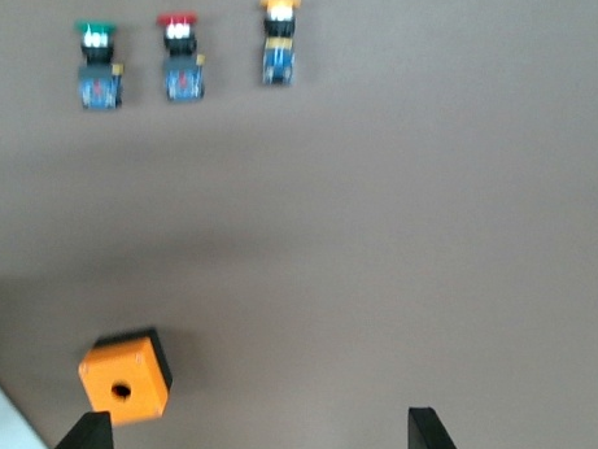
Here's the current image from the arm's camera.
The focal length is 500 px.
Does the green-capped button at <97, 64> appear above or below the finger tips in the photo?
Above.

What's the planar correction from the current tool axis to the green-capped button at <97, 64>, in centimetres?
17.2cm to the left / 18.5cm up.

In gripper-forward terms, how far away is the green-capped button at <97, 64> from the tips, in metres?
0.335m.

